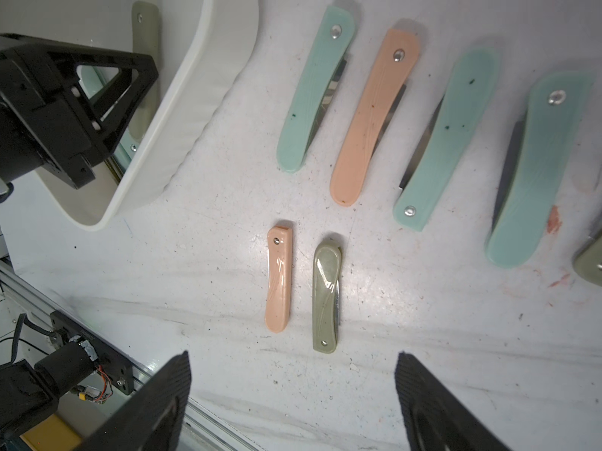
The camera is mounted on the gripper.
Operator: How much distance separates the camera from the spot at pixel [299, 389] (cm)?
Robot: 26.4 centimeters
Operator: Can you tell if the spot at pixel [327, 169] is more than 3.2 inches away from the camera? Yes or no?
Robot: yes
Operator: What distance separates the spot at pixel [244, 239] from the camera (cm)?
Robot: 23.5 centimeters
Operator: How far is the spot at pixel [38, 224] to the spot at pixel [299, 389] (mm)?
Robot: 459 millimeters
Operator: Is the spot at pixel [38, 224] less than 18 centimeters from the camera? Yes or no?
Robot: no
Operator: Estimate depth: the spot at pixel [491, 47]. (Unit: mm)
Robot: 136 millimeters
